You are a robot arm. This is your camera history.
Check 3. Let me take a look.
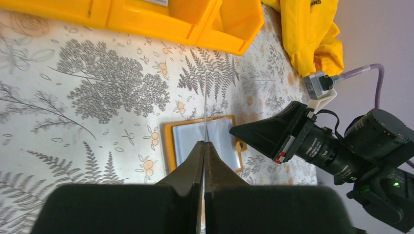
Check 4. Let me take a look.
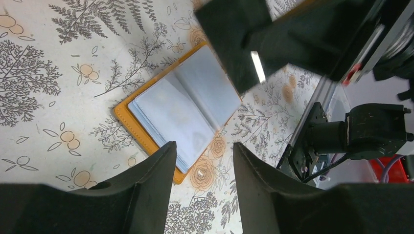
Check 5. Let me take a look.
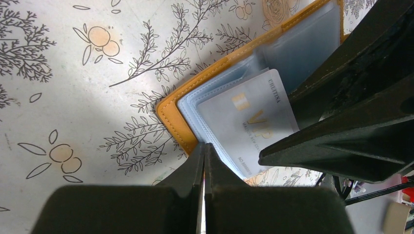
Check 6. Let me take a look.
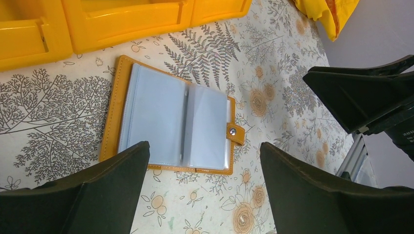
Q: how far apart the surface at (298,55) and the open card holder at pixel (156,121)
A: 38.2 centimetres
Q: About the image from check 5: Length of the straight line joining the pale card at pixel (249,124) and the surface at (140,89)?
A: 7.4 centimetres
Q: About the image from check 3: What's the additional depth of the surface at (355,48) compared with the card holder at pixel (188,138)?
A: 32.9 centimetres
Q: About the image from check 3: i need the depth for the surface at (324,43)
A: 62.4 centimetres
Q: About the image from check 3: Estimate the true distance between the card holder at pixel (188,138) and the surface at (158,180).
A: 7.3 centimetres
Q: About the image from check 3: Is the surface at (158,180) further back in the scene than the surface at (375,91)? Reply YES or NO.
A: NO
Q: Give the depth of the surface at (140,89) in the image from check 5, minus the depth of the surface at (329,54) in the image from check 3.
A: -52.0 centimetres
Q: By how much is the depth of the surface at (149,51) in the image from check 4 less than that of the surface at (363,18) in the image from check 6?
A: 29.9 centimetres
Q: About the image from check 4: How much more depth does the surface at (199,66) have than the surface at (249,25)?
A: 9.9 centimetres
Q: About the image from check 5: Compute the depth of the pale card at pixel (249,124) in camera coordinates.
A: 14.3 centimetres
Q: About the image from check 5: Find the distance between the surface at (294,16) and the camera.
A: 14.2 centimetres
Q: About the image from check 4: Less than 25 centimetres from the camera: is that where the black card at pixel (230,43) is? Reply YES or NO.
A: YES
